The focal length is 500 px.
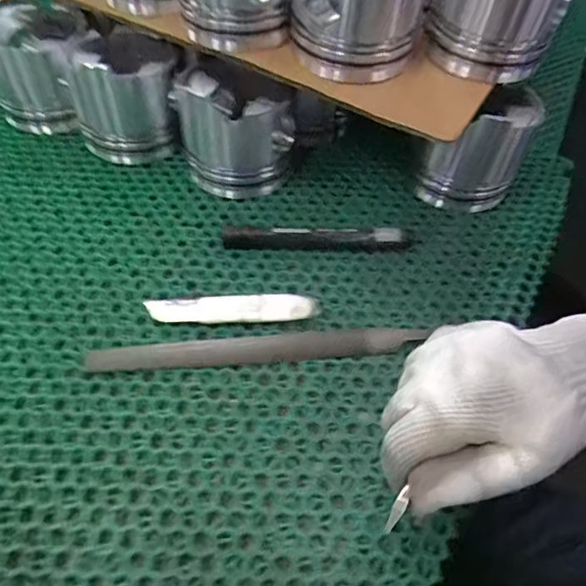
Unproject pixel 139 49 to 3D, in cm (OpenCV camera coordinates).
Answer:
(-13.2, -21.0, 42.7)

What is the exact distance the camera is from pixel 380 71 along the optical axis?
372 mm

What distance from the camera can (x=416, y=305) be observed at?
360mm

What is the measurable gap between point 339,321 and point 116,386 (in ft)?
0.495

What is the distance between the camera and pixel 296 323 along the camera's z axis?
13.29 inches

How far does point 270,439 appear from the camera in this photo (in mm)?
290

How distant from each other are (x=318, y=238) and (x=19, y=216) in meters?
0.233

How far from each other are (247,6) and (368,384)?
0.284 m

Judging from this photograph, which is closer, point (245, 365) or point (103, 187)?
point (245, 365)

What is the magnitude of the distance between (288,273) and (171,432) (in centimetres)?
14.1

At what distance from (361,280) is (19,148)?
1.054 ft

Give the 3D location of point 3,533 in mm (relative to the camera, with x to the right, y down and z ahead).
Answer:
(-146, 121, 250)

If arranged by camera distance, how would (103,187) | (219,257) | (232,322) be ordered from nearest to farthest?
(232,322) < (219,257) < (103,187)

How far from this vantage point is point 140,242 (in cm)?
37.8

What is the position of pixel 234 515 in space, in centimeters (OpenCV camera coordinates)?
(-3.1, 11.8, 26.3)

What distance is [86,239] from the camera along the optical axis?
14.83 inches

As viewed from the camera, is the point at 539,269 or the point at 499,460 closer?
the point at 499,460

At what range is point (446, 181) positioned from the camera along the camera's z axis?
403mm

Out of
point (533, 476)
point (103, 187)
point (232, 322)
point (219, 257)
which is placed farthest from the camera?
point (103, 187)

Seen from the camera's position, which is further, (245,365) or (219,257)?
(219,257)

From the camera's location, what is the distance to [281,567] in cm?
25.0

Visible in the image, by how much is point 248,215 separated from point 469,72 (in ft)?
0.654

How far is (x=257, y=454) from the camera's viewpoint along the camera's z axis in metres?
0.285
